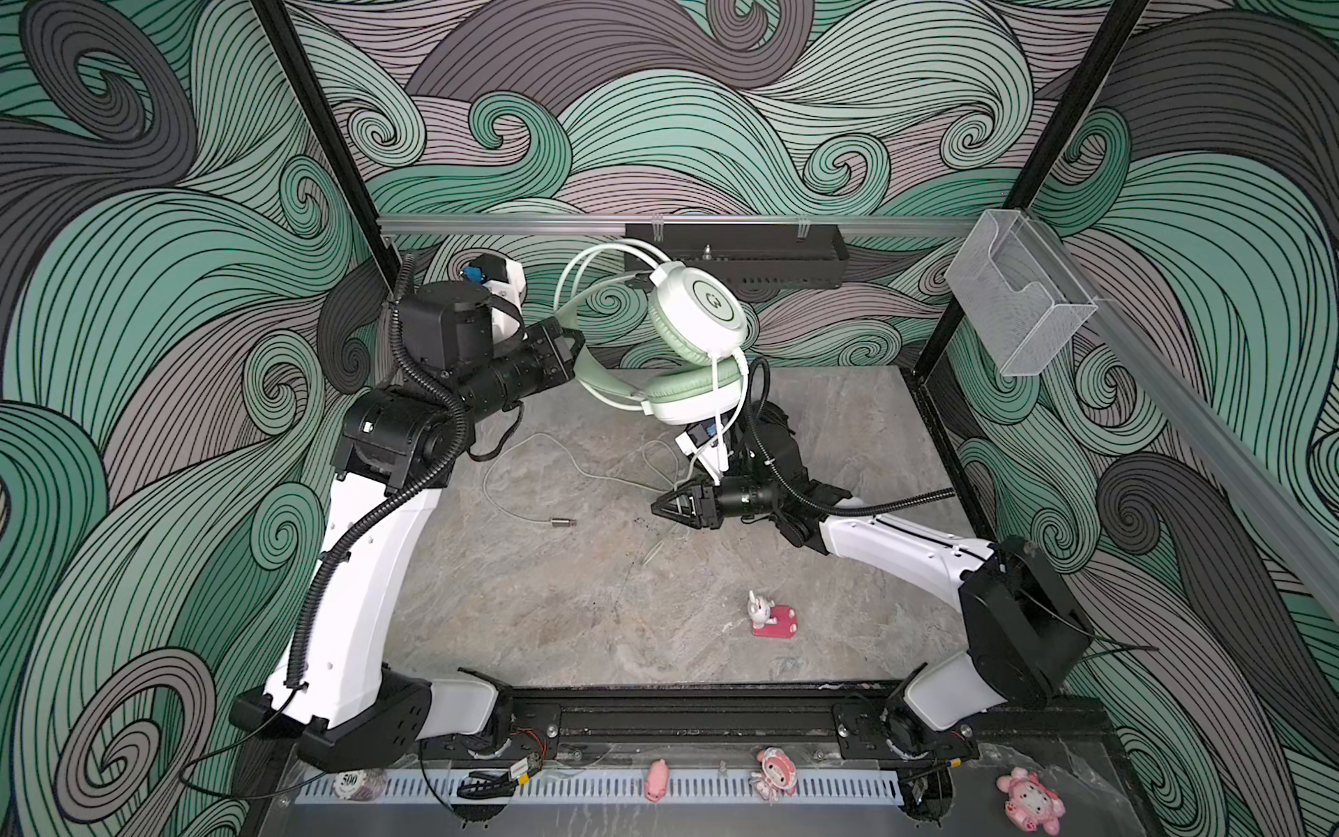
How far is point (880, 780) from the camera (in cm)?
71.3
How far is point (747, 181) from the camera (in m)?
0.943
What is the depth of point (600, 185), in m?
0.949
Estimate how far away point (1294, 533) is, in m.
0.522
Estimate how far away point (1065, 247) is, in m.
0.855
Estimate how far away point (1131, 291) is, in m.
0.738
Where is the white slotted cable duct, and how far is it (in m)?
(403, 787), 0.707 m
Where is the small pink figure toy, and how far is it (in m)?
(657, 778), 0.698 m
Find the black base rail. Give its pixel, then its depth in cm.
(593, 718), 77.5 cm
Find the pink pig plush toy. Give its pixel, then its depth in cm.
(1026, 791), 67.2 cm
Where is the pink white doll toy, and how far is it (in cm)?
(775, 777), 68.5 cm
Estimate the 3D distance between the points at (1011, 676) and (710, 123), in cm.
86.3
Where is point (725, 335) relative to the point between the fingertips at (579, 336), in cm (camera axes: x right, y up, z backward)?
15.8, -1.9, 13.5
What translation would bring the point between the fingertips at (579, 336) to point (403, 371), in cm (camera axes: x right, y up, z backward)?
-11.5, -5.7, 18.9
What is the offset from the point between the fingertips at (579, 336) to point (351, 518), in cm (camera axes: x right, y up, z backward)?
-13.1, -17.0, 23.4
